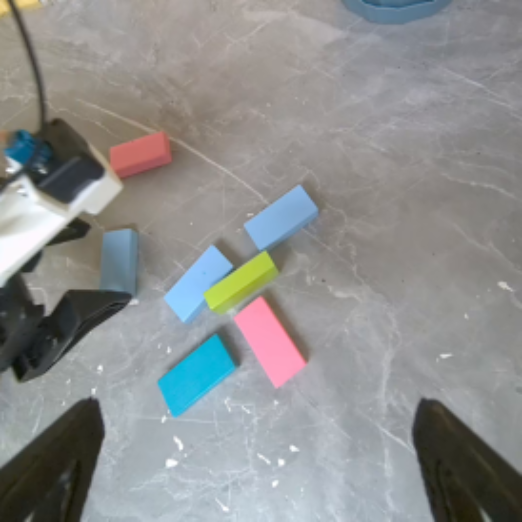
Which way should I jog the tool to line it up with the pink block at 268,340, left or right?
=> right
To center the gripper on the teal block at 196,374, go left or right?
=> left
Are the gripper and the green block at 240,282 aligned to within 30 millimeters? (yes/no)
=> no
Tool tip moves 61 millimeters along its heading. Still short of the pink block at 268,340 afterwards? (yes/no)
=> yes
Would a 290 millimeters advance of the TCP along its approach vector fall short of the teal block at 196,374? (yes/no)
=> no
